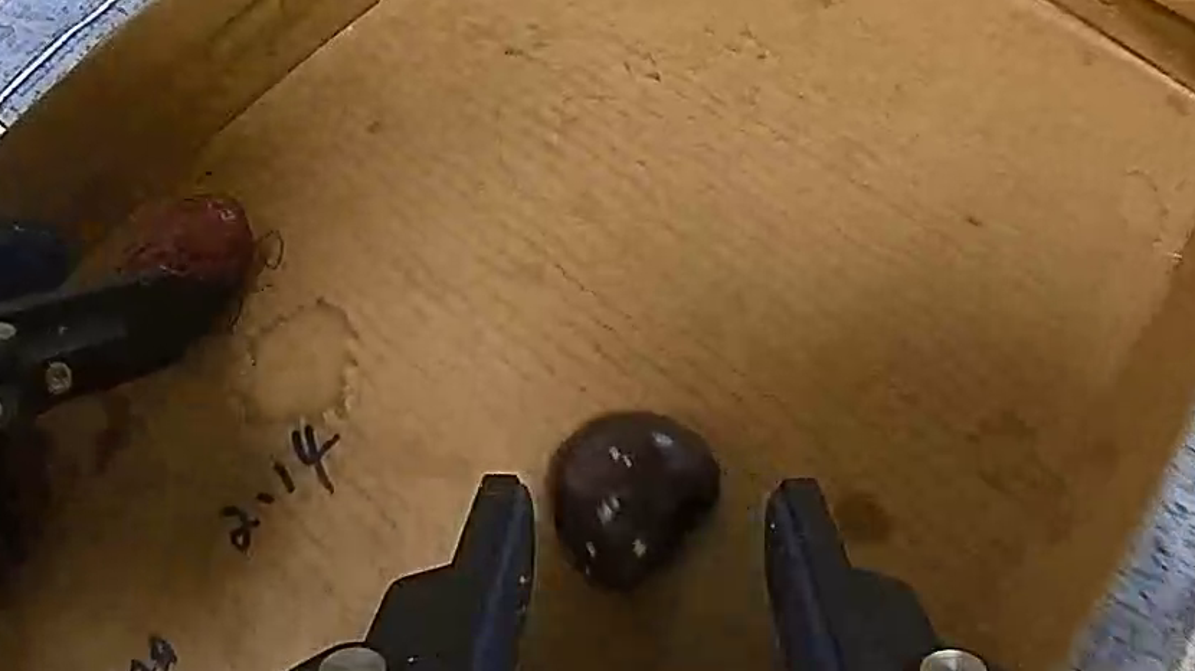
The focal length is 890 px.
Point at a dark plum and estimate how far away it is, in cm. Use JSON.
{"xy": [635, 496], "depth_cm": 12.3}
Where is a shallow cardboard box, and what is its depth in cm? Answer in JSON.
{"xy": [743, 85], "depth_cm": 18.8}
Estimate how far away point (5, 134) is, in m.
0.157
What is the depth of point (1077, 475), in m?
0.135
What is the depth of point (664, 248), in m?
0.167
